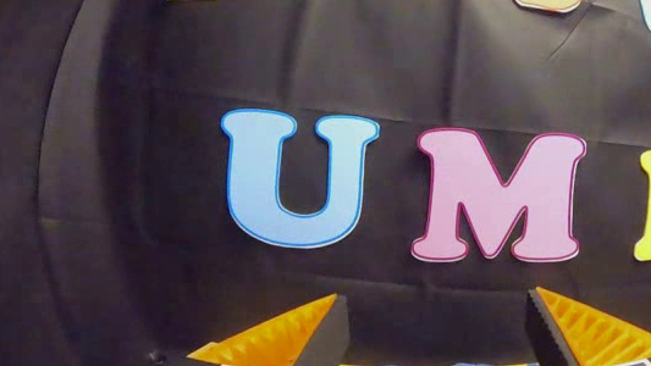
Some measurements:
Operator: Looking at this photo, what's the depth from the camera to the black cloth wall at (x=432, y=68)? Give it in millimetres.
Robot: 660 millimetres
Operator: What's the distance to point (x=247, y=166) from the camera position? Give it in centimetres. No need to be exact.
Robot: 71 centimetres
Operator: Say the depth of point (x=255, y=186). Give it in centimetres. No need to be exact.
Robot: 70 centimetres
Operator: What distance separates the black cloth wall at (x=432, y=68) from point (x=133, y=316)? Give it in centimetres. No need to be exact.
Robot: 88 centimetres
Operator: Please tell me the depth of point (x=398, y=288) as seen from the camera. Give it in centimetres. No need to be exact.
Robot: 67 centimetres
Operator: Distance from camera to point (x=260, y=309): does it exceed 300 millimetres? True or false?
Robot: true
